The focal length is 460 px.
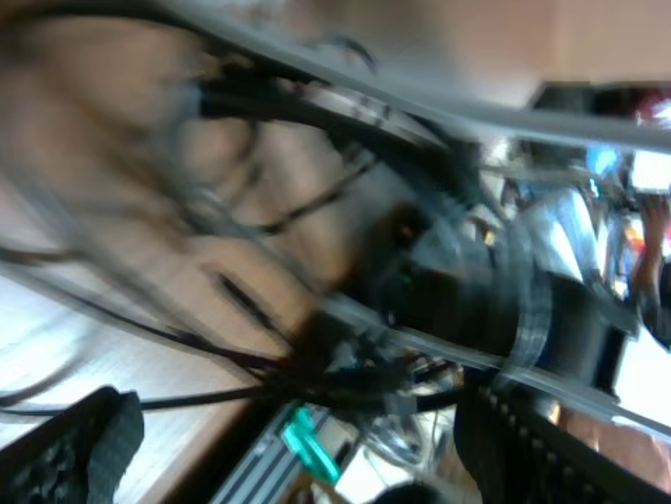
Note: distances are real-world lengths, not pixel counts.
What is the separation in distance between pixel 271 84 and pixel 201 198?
2.83 inches

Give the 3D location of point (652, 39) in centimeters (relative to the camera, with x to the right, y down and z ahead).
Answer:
(42.5, -28.6, 64.0)

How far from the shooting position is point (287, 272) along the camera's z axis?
0.926ft

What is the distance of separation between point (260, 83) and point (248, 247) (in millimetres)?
86

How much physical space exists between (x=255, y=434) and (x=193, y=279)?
4.32 inches

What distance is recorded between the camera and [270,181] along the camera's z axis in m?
0.251

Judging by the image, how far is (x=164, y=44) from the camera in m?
0.179

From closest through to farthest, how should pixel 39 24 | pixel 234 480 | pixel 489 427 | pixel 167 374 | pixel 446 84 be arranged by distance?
pixel 489 427, pixel 39 24, pixel 167 374, pixel 234 480, pixel 446 84

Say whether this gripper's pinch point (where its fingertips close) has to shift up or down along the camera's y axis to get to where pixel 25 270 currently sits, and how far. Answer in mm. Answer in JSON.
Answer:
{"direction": "up", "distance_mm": 27}

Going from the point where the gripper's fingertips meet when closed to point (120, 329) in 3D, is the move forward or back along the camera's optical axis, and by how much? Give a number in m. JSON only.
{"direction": "forward", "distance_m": 0.097}

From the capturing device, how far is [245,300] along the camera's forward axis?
0.255 meters

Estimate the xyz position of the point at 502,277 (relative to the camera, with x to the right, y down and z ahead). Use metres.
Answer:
(0.106, 0.017, 0.299)

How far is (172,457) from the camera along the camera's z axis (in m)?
0.234

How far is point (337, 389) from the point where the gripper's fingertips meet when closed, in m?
0.229

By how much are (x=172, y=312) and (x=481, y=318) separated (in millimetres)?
193

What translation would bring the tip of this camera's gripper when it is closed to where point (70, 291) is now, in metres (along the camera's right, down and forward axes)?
(-0.095, -0.018, 0.074)

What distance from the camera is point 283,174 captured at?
0.258 meters

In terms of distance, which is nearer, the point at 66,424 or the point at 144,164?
the point at 66,424

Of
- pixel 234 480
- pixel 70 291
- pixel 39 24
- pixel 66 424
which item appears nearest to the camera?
pixel 66 424

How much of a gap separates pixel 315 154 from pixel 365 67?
0.075 meters

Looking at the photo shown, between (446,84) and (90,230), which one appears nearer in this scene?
(90,230)

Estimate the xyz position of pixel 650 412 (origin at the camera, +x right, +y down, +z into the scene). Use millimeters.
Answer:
(203, 104, 306)

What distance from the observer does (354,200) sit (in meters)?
0.331

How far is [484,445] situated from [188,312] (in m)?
0.165

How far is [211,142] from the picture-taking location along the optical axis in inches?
8.29

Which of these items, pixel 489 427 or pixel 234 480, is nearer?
pixel 489 427

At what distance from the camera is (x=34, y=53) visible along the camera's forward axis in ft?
0.462
